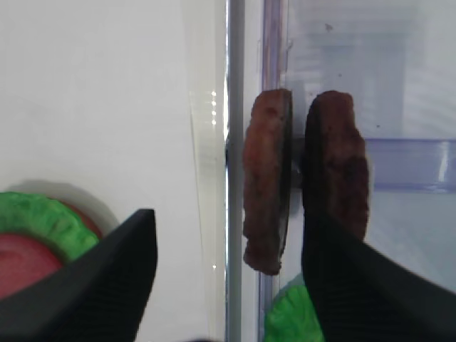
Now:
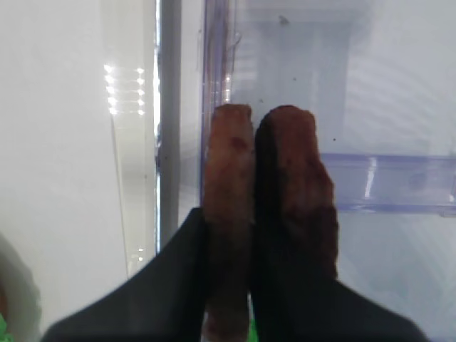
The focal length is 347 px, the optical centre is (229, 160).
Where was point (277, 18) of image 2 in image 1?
[323, 25]
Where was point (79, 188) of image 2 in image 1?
[165, 170]
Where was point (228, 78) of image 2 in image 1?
[282, 77]
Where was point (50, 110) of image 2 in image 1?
[145, 109]
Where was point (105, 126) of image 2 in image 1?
[186, 120]
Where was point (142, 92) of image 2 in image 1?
[213, 92]
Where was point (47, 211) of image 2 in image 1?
[141, 188]
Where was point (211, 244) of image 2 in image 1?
moved
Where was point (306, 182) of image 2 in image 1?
[343, 140]
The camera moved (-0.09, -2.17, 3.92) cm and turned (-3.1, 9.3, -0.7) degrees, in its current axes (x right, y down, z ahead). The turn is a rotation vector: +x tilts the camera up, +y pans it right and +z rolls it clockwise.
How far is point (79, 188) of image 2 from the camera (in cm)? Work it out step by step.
Same point in image 1: (165, 170)
Lens distortion: small
Without the rotation = (165, 170) rotated by (3.1, -9.3, 0.7) degrees = (104, 150)
Disparity in y = 150 - 188 = -38 px
Pixels from centre = 150 - 160 = -10 px
Depth = (focal length × move down - pixels from centre × move ahead) / disparity = (347 × (-2.17) - (-10) × 3.92) / (-38) = (-752.99 - (-39.2)) / (-38) = -713.79 / (-38) = 18.8 cm
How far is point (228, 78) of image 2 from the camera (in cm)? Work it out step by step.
Same point in image 1: (282, 77)
Lens distortion: small
Without the rotation = (282, 77) rotated by (3.1, -9.3, 0.7) degrees = (227, 58)
Disparity in y = 58 - 78 = -20 px
Pixels from centre = 58 - 160 = -102 px
Depth = (focal length × move down - pixels from centre × move ahead) / disparity = (347 × (-2.17) - (-102) × 3.92) / (-20) = (-752.99 - (-399.84)) / (-20) = -353.15 / (-20) = 17.7 cm
